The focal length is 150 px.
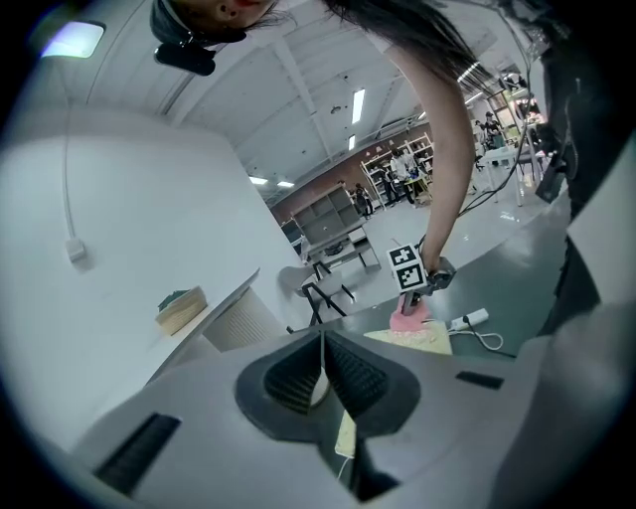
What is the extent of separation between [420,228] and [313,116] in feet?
9.284

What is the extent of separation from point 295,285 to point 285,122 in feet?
9.022

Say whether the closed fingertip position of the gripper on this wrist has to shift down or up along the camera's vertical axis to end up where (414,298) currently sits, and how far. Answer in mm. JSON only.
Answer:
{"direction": "down", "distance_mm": 54}

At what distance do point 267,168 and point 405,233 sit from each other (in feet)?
11.815

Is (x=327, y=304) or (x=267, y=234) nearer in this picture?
(x=267, y=234)

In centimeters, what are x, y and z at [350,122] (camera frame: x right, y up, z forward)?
(80.1, 337.4, 300.6)

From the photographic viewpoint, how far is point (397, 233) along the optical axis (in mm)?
2725

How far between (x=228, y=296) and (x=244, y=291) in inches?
5.81

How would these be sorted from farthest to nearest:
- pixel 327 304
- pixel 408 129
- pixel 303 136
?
pixel 408 129, pixel 303 136, pixel 327 304

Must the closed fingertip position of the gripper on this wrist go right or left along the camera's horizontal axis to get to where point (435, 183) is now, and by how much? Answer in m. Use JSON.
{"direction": "right", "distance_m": 0.220}

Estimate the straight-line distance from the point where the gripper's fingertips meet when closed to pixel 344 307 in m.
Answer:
1.803

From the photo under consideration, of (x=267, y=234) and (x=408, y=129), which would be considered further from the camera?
(x=408, y=129)

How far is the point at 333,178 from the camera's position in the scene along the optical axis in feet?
14.784

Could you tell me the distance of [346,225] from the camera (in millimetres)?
2177

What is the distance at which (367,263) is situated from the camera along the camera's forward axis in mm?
2246

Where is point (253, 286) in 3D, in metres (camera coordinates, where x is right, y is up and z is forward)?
(-0.548, -0.263, 1.196)

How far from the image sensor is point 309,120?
2.408 m

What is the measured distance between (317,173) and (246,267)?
4.409m

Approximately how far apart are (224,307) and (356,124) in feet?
15.793

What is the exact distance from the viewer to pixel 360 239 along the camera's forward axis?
6.361 ft

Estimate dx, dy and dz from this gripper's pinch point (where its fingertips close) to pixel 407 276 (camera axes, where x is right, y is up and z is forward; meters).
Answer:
(0.182, 0.008, 0.180)

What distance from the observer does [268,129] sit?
2.070 metres

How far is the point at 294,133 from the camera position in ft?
8.542

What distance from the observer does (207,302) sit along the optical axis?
500 mm

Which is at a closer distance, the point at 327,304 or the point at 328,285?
the point at 328,285

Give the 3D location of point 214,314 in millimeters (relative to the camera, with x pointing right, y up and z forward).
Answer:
(-300, -170, 363)

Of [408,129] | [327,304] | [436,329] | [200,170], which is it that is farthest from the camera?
[408,129]
